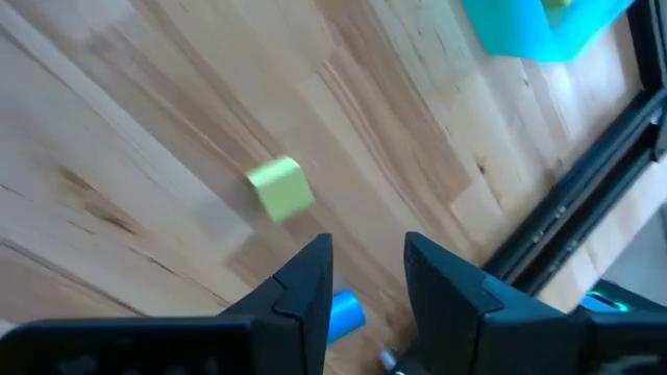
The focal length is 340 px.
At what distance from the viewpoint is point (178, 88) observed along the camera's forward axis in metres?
0.199

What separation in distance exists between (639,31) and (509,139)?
0.194m

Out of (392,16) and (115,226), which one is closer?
(115,226)

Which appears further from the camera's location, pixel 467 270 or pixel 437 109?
pixel 437 109

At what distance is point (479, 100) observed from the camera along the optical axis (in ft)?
0.966

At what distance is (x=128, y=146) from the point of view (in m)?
0.195

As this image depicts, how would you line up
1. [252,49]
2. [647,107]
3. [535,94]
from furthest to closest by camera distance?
1. [647,107]
2. [535,94]
3. [252,49]

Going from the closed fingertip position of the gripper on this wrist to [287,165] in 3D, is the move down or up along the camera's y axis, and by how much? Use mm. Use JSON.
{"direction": "up", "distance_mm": 34}

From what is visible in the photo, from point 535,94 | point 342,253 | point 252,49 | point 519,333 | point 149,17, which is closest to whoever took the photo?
point 519,333

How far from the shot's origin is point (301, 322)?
0.193 feet

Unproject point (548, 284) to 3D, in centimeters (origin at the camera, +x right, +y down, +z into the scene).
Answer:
(24.7, 11.3, 39.6)

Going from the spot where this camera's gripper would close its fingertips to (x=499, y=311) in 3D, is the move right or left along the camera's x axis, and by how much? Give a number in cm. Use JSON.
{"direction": "right", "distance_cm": 1.8}

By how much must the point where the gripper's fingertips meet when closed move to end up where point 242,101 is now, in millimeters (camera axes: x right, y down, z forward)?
(-72, -74, 106)

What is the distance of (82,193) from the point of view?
7.50 inches

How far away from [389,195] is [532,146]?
0.553 feet

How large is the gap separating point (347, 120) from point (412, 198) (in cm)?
9.0

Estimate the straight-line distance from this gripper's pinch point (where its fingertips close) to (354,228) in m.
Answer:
0.163

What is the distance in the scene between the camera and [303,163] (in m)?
0.241

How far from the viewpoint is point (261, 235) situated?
0.788ft

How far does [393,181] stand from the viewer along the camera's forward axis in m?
0.276

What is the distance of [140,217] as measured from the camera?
205 millimetres

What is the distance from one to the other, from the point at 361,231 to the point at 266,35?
15.8 centimetres

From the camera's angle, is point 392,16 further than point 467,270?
Yes

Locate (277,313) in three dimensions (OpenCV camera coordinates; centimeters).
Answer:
(-1.1, 2.2, 5.9)

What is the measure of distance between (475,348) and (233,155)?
191 mm

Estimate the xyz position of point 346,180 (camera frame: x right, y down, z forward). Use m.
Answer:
(0.006, -0.006, 0.258)

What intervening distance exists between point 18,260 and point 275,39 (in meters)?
0.195
